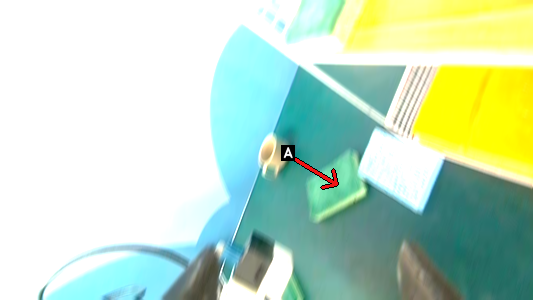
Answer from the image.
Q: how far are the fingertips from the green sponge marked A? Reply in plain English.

389 millimetres away.

